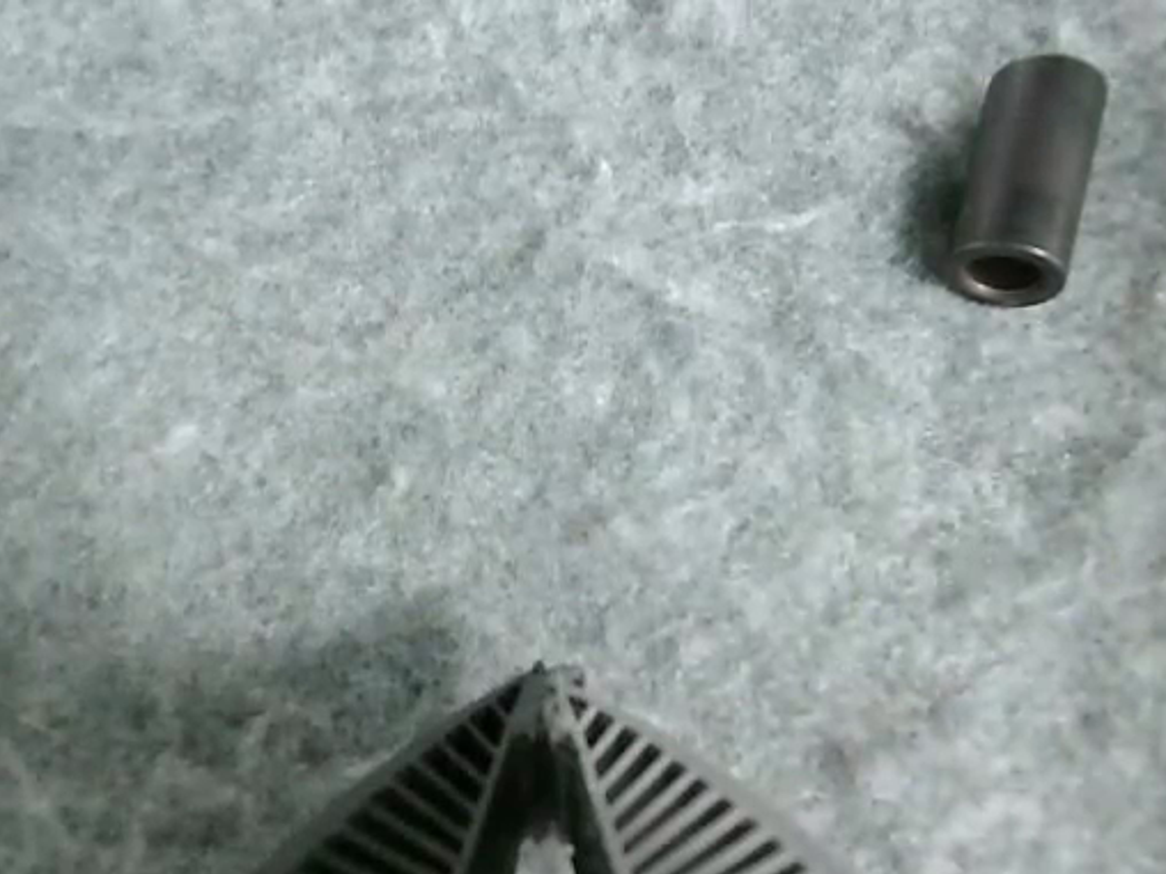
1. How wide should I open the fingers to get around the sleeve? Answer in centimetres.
Approximately 1.7 cm.
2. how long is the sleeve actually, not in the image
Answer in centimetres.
I'd say 3.8 cm.
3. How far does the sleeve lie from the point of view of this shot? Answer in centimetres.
It's 15.1 cm away.
